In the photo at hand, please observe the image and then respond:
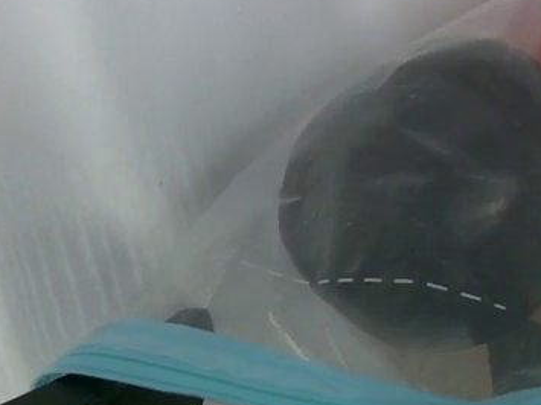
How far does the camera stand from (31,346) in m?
0.15

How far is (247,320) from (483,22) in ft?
0.32

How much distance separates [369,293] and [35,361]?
3.24 inches

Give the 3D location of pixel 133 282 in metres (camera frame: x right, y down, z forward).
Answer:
(-0.033, 0.020, 0.149)

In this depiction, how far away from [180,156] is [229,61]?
26 mm

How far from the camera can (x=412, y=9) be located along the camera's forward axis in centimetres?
15.5

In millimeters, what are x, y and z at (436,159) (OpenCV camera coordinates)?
(36, -9, 125)

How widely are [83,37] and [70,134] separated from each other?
0.074 feet

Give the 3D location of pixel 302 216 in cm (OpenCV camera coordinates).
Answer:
(0.7, 0.3, 13.6)

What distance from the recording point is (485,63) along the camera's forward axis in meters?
0.13

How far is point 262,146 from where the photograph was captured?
0.497 feet

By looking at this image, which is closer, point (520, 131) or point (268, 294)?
point (520, 131)

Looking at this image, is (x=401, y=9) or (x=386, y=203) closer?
(x=386, y=203)

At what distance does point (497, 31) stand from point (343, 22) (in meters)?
0.04

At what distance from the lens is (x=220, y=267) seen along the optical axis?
5.79 inches

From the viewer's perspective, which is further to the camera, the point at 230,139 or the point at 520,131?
the point at 230,139

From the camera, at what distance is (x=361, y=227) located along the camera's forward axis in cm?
12.6

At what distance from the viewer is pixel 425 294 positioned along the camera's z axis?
0.12 meters

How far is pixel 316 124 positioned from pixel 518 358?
0.07 m

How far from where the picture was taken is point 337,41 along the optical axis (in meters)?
0.15

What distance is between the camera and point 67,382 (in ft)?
0.32
